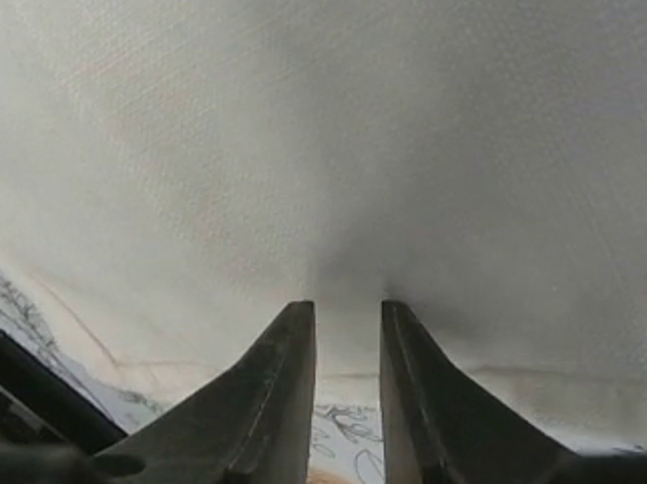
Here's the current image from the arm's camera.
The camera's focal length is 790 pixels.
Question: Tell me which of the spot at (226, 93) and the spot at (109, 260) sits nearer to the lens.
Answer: The nearer one is the spot at (226, 93).

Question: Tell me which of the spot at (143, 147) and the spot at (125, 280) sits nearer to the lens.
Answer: The nearer one is the spot at (143, 147).

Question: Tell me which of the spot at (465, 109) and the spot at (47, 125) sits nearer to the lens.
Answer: The nearer one is the spot at (465, 109).

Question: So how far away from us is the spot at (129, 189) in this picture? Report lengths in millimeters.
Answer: It's 157 mm away.

